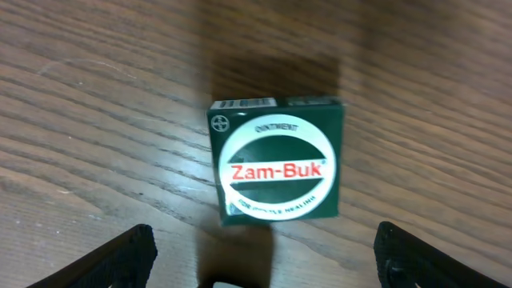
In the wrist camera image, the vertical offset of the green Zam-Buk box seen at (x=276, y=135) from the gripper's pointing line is 2.3 cm up.
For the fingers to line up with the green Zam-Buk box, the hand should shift 0.9 cm to the right.
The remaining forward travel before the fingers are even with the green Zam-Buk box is 3.9 cm.
